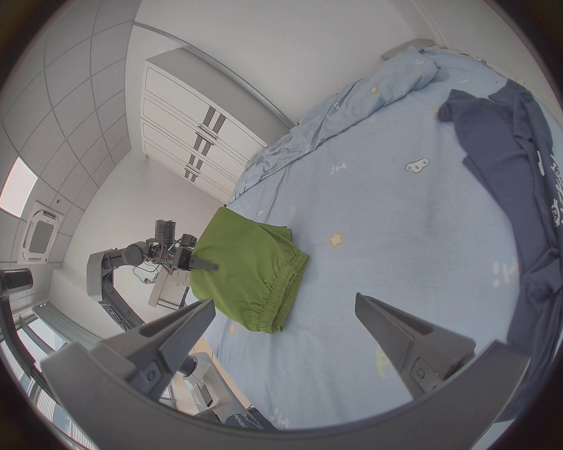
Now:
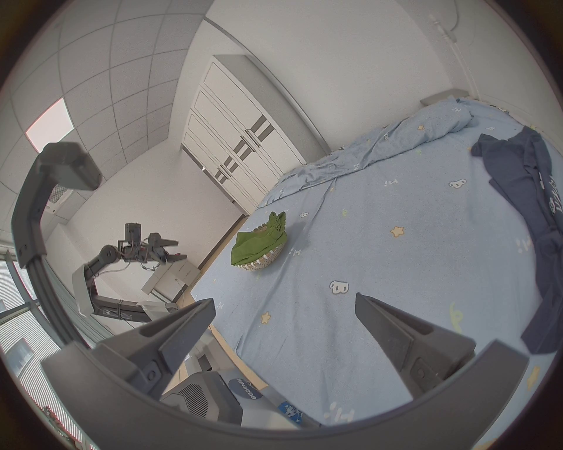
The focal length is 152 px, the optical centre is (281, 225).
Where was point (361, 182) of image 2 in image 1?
[310, 168]
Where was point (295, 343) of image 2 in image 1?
[250, 353]
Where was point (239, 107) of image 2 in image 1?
[186, 104]
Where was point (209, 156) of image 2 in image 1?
[173, 158]
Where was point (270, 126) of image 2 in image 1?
[221, 115]
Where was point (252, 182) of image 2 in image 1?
[221, 174]
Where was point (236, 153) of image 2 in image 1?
[197, 150]
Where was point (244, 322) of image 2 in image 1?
[219, 331]
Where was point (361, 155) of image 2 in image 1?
[311, 134]
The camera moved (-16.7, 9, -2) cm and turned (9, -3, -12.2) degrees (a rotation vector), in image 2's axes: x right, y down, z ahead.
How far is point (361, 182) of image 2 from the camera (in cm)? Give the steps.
In image 1: (310, 168)
Lens distortion: too large to triangulate
Depth by eye ≈ 59.8 cm
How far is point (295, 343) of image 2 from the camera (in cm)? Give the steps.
In image 1: (250, 353)
Lens distortion: too large to triangulate
Depth by eye ≈ 28.7 cm
